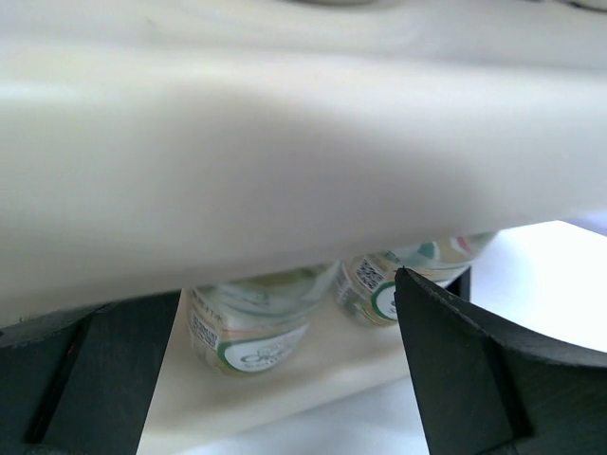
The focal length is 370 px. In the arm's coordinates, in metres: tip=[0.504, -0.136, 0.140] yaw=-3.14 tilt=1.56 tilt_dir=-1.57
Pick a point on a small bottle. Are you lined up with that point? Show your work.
Small bottle: pixel (363, 286)
Going straight down, the gripper lands at: (241, 370)
Offset right in the image ≈ 0.056 m
Offset up in the image ≈ 0.031 m
Image right, in the arm's axes = (cos(yaw), sin(yaw)) = (cos(-3.14), sin(-3.14)) = (-1.000, -0.002)
Image up, in the arm's axes = (-sin(yaw), cos(yaw)) = (0.002, -1.000)
Move = offset right · image right + offset up · image up = 0.056 · (-1.000, -0.002) + 0.031 · (0.002, -1.000) = (-0.056, -0.031) m
Target = tip + move = (0.504, -0.136) + (-0.056, -0.031) = (0.448, -0.167) m
Distance to move = √((-0.056)² + (-0.031)²) = 0.064 m
Lined up (within 0.02 m)? 0.064 ≥ 0.02, so no
